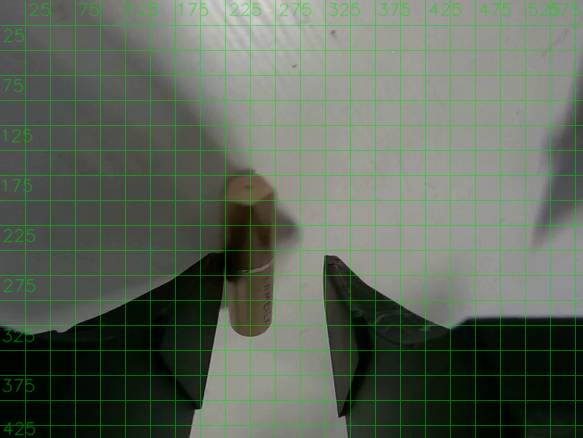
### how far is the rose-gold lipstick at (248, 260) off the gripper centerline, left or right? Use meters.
left: 0.008 m

